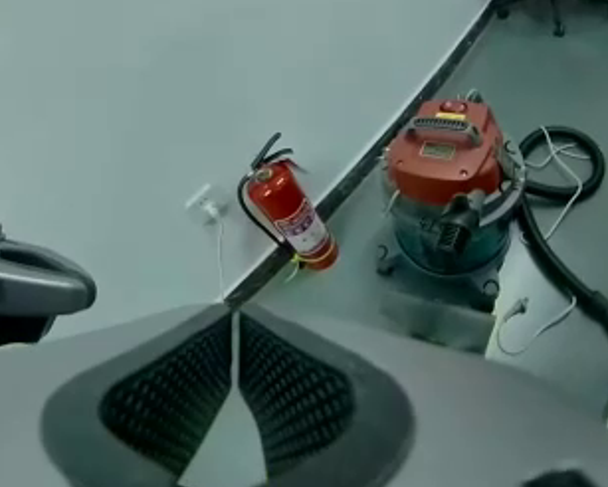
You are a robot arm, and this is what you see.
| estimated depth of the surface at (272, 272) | 1056mm |
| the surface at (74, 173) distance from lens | 508mm |
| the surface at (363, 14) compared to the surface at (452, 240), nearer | The surface at (452, 240) |
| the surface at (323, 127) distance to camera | 890mm |
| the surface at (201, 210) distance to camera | 762mm |
